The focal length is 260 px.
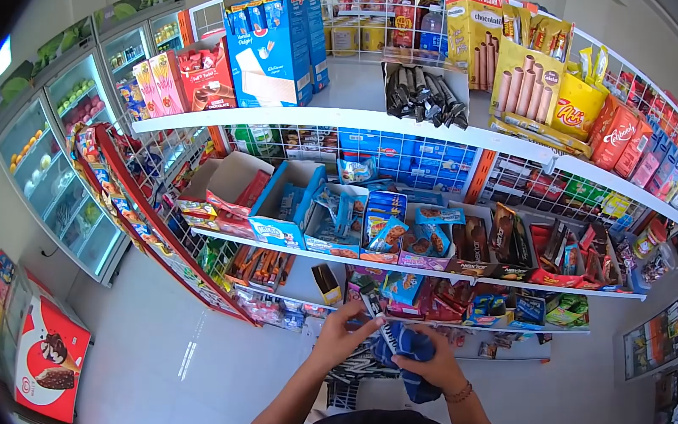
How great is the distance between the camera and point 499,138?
313mm

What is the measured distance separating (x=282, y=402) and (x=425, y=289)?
0.70m

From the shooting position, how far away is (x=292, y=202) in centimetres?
75.5

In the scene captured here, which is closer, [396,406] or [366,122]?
[366,122]

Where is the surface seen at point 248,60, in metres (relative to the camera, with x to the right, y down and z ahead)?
(-0.134, -0.217, 0.312)

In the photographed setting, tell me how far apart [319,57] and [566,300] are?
1132 millimetres

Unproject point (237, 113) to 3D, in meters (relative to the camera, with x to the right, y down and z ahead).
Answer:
(-0.174, -0.167, 0.398)

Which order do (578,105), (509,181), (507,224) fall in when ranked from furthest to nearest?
(509,181), (507,224), (578,105)

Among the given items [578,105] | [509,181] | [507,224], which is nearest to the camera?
[578,105]

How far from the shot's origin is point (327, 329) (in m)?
0.34

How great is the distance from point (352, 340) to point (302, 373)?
0.296 feet

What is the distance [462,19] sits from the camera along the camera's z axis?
0.34m

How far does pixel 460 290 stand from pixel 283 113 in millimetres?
876

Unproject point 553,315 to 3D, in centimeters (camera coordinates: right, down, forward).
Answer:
(87.0, 41.9, 72.9)

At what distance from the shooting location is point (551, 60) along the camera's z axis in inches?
9.45

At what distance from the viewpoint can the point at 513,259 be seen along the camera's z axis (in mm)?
540

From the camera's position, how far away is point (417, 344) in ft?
1.01

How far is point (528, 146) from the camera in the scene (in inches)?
12.01

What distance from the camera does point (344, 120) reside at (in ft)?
1.18

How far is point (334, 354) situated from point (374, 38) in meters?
0.72

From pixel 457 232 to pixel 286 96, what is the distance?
1.841ft

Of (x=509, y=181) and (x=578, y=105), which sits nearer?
(x=578, y=105)

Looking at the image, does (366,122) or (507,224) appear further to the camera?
(507,224)
